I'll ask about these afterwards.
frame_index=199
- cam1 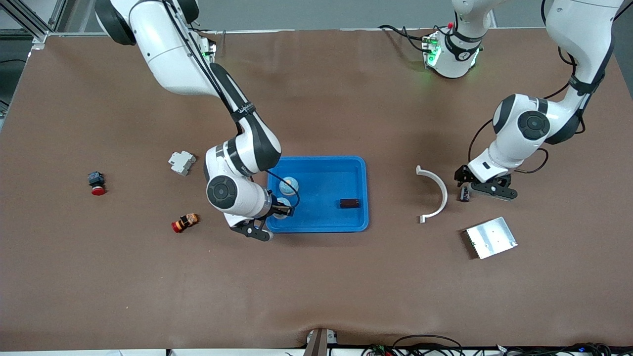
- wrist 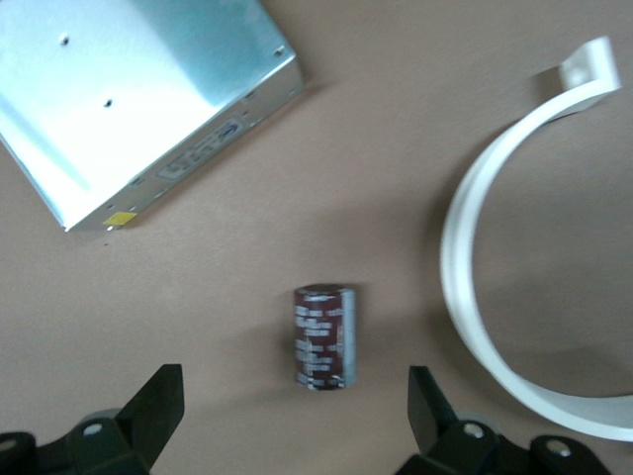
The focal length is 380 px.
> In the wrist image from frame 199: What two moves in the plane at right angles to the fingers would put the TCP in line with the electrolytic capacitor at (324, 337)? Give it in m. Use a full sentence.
For the TCP to aim directly at the electrolytic capacitor at (324, 337), the required in-plane correction is 0.012 meters right and 0.017 meters up.
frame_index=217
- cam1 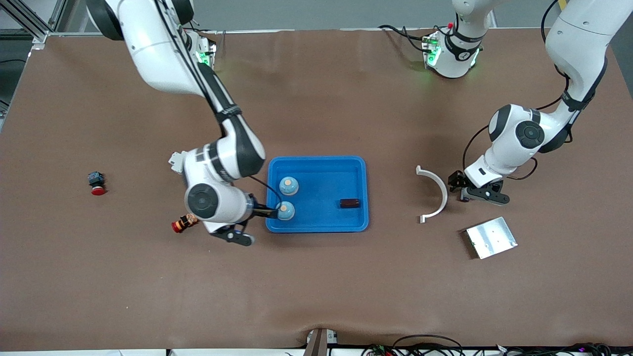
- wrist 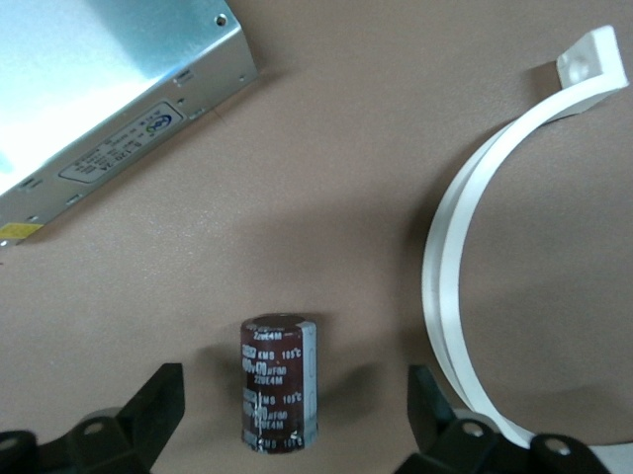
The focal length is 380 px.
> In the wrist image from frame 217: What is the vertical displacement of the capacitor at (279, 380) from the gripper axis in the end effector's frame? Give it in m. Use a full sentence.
Relative to where the jaws point in the wrist view, the capacitor at (279, 380) is 0.014 meters up.
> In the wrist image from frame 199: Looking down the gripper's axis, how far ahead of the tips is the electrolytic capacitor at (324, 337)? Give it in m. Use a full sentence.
The forward distance from the fingertips along the gripper's pointing direction to the electrolytic capacitor at (324, 337) is 0.015 meters.
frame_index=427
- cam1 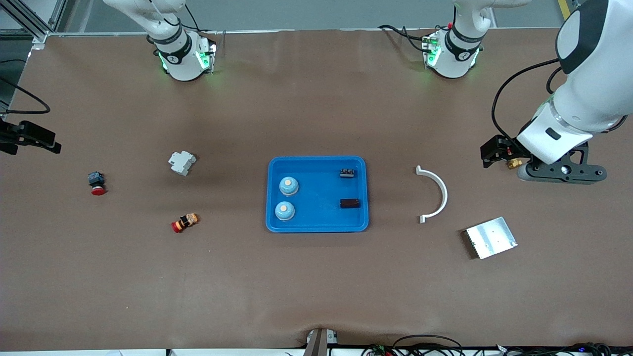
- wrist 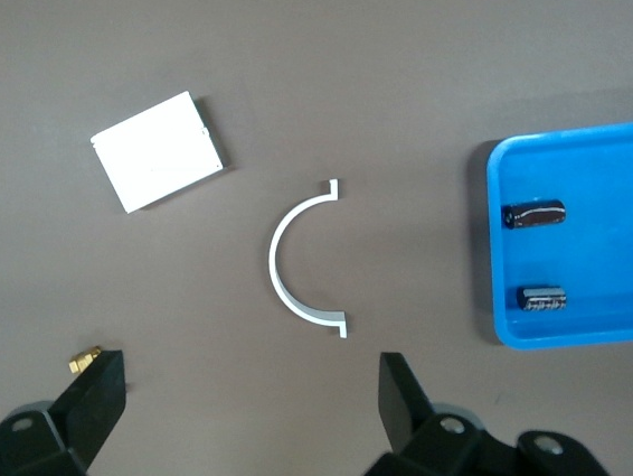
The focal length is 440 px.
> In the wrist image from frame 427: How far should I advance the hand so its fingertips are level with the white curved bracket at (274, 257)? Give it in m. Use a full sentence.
Projected onto the approach axis, the distance from the fingertips to the white curved bracket at (274, 257) comes to 0.369 meters.
